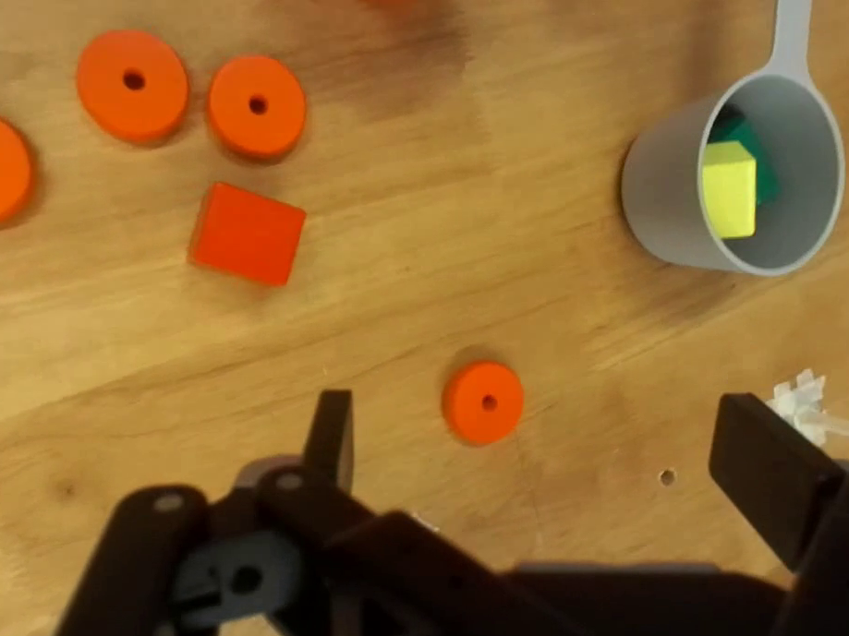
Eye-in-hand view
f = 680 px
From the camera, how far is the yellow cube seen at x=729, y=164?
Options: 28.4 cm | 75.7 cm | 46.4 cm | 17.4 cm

28.4 cm

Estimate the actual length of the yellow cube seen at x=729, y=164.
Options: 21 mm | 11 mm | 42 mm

42 mm

